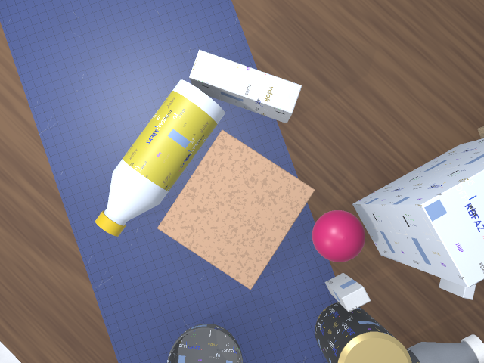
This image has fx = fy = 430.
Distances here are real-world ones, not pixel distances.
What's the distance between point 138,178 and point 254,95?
About 14.7 centimetres.
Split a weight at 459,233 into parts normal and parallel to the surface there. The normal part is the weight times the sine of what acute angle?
About 90°.
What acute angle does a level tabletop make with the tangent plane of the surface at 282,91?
About 0°.
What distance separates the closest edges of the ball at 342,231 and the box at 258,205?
About 2.0 centimetres.
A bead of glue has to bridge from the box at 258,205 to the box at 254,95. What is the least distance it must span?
About 3.6 centimetres.
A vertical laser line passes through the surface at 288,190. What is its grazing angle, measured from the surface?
About 90°.
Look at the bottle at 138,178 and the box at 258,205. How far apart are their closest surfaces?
About 0.8 centimetres.
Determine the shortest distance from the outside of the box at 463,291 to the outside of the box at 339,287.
About 10.3 centimetres.
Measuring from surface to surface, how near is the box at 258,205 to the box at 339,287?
About 7.0 centimetres.
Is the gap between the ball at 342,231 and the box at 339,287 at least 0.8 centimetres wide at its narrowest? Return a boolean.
True
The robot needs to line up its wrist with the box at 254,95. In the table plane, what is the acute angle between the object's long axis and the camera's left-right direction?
About 20°.
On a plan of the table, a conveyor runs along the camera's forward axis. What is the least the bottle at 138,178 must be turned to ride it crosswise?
About 54°.
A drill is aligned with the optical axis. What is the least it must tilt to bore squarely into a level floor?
About 3°.
